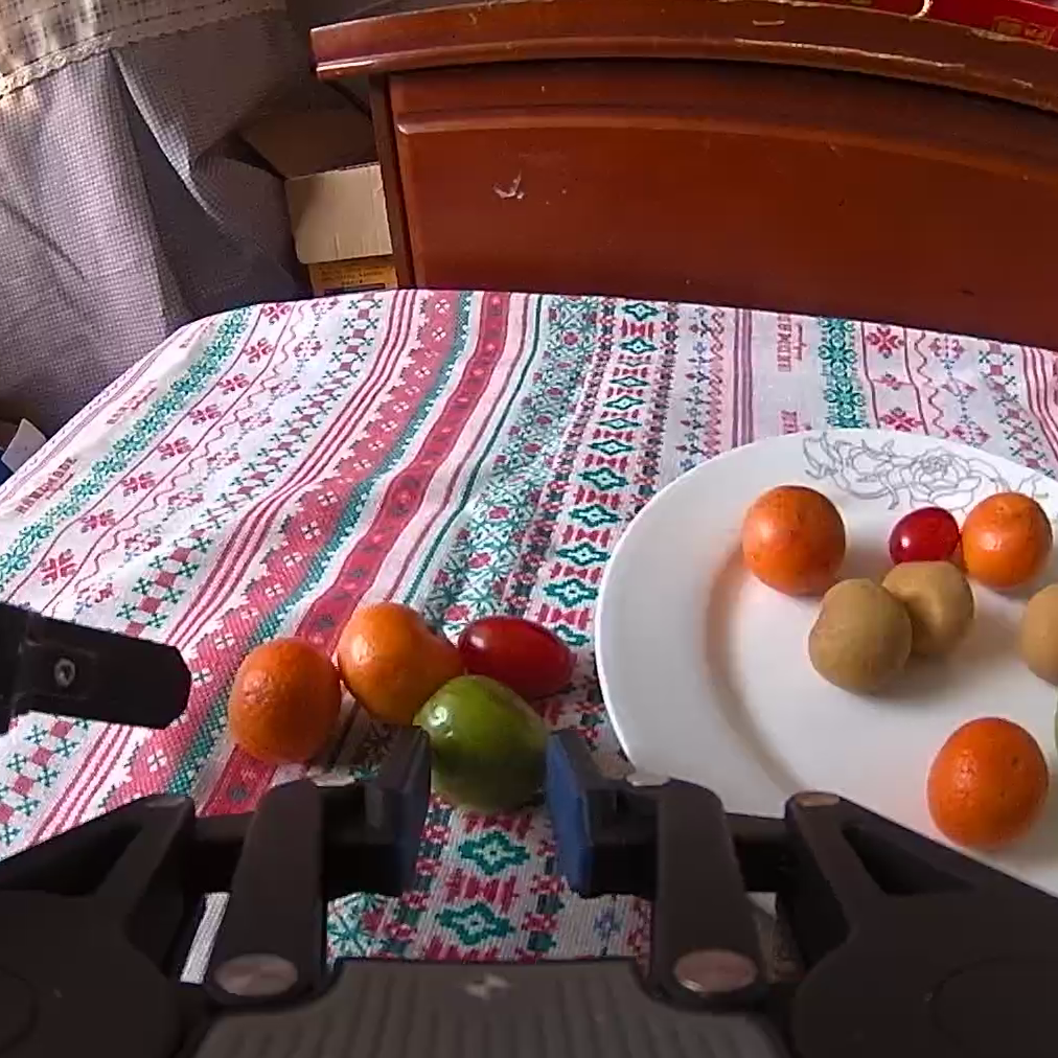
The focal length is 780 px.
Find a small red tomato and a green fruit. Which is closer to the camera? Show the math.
Small red tomato: pixel (508, 650), depth ≈ 19.8 cm
Green fruit: pixel (485, 735), depth ≈ 14.2 cm
Depths: 14.2 < 19.8
Answer: green fruit
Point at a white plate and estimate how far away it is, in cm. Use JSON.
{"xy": [717, 697], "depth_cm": 18.7}
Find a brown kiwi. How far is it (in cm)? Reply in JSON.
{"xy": [863, 631], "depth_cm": 17.6}
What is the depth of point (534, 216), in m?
0.362
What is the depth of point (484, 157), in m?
0.350
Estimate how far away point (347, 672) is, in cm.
18.9
